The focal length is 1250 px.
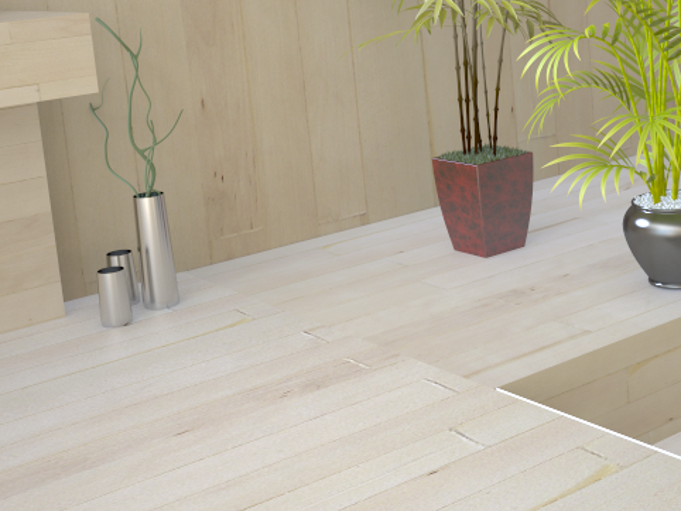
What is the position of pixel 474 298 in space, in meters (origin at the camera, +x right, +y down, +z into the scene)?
(0.32, 0.10, 3.06)

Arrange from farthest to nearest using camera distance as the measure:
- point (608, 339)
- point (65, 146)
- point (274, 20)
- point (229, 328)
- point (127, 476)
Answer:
point (274, 20) → point (65, 146) → point (229, 328) → point (608, 339) → point (127, 476)

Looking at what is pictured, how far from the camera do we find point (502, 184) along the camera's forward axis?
11.0ft

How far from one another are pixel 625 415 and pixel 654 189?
560mm

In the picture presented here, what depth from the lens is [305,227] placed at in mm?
3791

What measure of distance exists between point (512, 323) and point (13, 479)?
1.11 m

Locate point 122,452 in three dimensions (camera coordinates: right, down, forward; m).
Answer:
(-0.39, 0.35, 2.40)

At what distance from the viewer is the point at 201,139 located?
355 cm

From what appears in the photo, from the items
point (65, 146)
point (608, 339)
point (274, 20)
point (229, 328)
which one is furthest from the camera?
point (274, 20)

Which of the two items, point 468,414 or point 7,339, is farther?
point 7,339

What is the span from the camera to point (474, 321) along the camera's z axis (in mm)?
2892

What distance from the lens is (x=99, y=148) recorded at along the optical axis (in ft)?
11.1

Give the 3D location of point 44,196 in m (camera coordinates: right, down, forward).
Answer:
(-0.73, -0.15, 3.20)

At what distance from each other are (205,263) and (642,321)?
53.8 inches

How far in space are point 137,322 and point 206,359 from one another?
0.39 meters

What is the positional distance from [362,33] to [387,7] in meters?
0.12

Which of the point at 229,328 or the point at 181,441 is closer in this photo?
the point at 181,441

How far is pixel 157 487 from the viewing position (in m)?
2.23

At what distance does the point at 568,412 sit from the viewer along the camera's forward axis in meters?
2.61

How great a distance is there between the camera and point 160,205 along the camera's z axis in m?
3.21

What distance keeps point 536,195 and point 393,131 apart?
53 centimetres

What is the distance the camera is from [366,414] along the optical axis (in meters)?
2.43

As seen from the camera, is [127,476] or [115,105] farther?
[115,105]
